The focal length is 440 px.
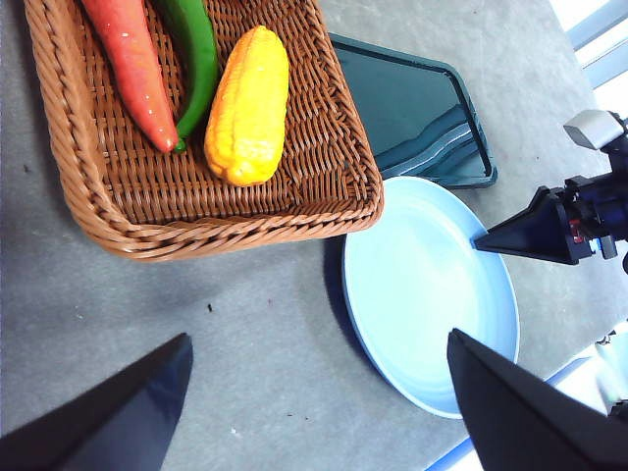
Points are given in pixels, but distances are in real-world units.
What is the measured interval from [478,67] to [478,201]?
0.239 meters

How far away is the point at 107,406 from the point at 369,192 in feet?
0.799

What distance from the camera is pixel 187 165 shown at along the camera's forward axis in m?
0.294

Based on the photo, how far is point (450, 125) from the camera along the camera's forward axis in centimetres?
51.6

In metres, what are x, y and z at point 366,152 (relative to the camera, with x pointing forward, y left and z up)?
(0.317, -0.032, 0.060)

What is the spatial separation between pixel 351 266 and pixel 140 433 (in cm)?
26.2

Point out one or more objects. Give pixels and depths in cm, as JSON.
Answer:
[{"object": "orange-red carrot", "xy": [132, 69], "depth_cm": 26.1}, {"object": "basket", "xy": [217, 210], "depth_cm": 29.4}, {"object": "green pepper", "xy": [194, 54], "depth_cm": 29.5}, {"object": "corn", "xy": [247, 103], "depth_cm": 27.3}, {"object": "dark tray", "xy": [412, 109], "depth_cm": 48.3}, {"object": "plate", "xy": [422, 285], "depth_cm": 39.4}]

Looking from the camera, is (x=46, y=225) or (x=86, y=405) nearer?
(x=86, y=405)

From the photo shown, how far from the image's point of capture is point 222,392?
265 millimetres

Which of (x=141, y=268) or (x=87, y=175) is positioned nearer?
(x=87, y=175)

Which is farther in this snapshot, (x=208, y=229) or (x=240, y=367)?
(x=240, y=367)

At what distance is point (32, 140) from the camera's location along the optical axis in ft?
0.831

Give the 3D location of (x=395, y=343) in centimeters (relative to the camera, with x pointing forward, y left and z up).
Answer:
(35.1, -5.9, -8.5)

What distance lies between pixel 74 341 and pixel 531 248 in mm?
361

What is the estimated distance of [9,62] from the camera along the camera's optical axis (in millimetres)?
260

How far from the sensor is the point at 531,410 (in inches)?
3.17

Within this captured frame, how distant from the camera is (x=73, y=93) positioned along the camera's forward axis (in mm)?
210

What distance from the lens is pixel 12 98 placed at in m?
0.255
